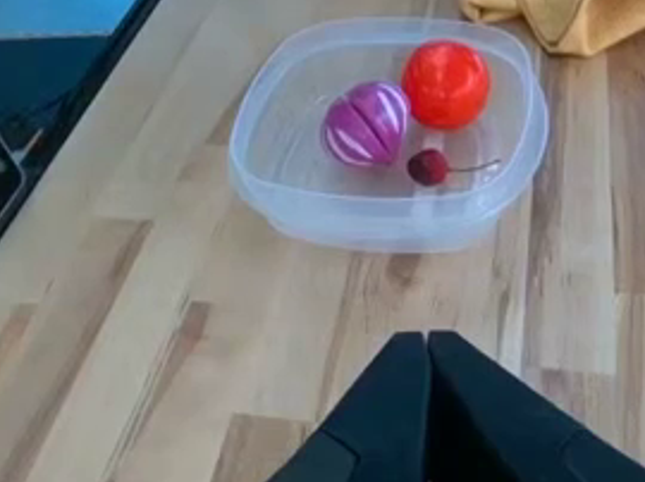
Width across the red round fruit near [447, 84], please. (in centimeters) 5.2 centimeters
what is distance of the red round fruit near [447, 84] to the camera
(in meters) 0.458 meters
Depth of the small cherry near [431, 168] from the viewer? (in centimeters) 44.8 centimeters
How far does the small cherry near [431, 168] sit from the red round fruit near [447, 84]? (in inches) 2.1 inches
